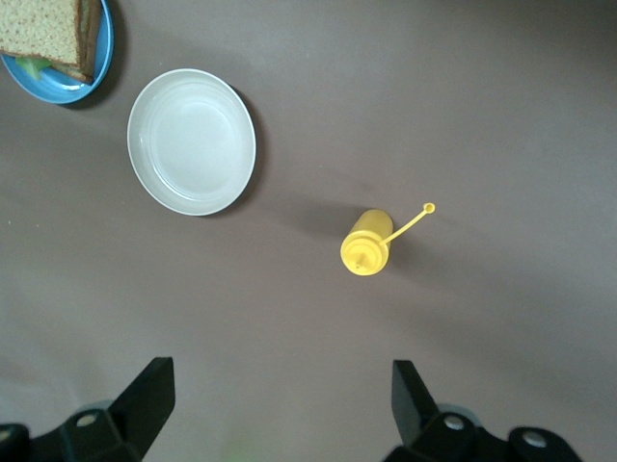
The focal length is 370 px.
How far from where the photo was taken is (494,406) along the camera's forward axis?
1.714 ft

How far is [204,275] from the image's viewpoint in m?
0.59

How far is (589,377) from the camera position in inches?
19.03

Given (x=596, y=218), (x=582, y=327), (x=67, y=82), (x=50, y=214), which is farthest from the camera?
(x=50, y=214)

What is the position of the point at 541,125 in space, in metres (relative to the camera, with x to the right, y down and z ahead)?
(0.269, -0.125, 0.432)

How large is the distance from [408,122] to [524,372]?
36.9cm

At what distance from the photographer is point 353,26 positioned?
0.46 m

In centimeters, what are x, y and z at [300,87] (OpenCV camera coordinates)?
(-1.4, -19.1, 48.6)

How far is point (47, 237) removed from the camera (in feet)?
2.12

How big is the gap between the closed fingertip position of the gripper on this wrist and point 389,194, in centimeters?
36.3

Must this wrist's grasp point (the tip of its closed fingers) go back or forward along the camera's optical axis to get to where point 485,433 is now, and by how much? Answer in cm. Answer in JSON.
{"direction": "back", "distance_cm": 5.8}

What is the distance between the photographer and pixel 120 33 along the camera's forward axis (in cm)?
52.7

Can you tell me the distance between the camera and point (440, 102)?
45.1 cm

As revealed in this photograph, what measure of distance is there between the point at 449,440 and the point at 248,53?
506mm

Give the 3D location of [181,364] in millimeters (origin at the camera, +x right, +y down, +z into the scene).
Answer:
(-222, 227, 639)

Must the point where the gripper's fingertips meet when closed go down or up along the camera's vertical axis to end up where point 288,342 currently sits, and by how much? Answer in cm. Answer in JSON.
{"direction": "down", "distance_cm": 11.0}

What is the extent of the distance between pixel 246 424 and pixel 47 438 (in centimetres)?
59.8

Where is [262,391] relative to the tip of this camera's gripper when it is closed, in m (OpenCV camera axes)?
(-0.068, 0.202, 0.448)

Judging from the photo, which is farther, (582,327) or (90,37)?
(90,37)

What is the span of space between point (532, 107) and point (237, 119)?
0.36 m

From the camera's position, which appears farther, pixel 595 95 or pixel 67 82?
pixel 67 82

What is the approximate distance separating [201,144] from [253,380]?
0.38 metres

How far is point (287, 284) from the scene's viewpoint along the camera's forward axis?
556 mm

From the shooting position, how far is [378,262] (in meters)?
0.36

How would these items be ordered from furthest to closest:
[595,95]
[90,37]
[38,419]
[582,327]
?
1. [38,419]
2. [90,37]
3. [582,327]
4. [595,95]

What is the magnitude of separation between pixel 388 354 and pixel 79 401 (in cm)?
60.9

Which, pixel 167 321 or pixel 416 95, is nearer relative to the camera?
pixel 416 95
